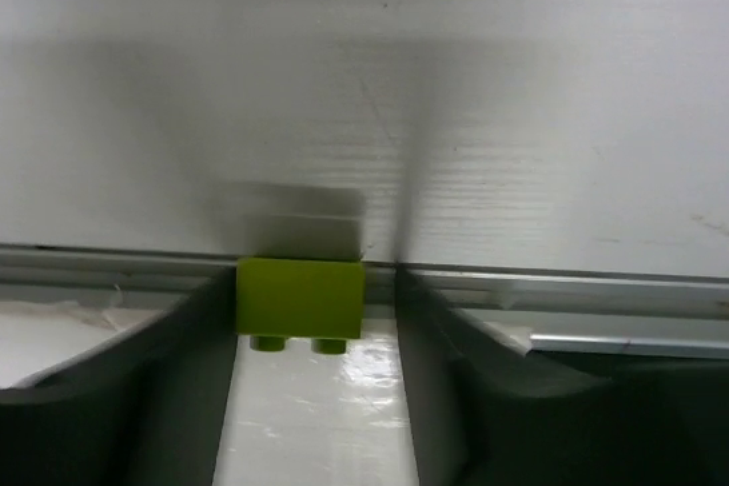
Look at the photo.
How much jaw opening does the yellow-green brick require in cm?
Approx. 2.0 centimeters.
